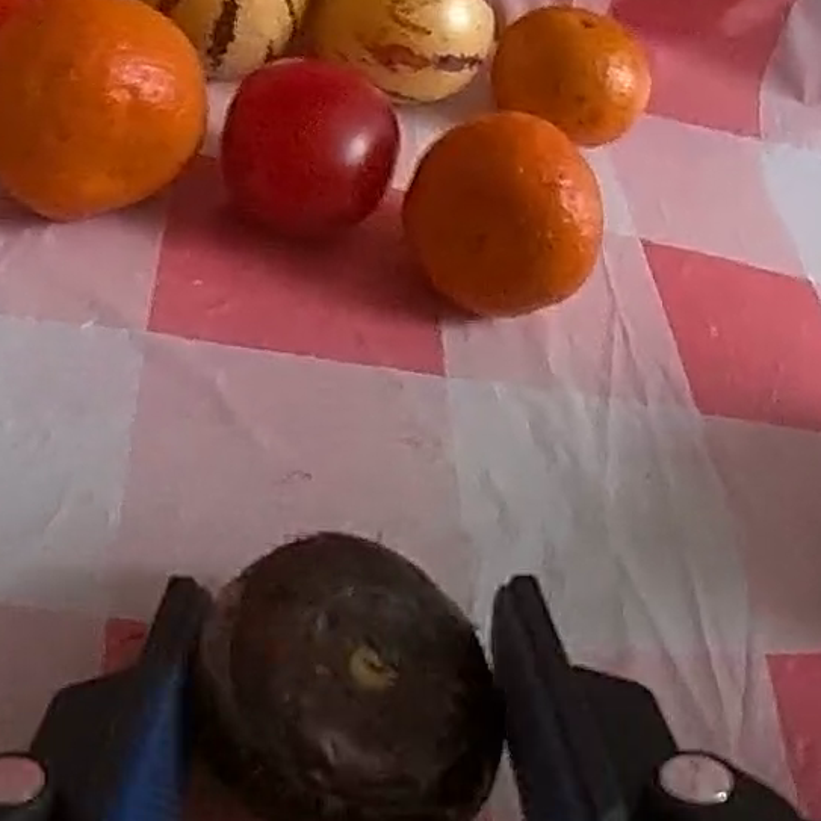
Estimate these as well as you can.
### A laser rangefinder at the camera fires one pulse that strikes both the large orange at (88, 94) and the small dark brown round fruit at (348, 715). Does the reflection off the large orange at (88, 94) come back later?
Yes

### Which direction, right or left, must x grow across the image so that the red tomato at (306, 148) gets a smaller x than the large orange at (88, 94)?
Left

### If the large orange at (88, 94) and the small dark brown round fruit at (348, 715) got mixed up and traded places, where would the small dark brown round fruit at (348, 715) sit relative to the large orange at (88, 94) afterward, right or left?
Left

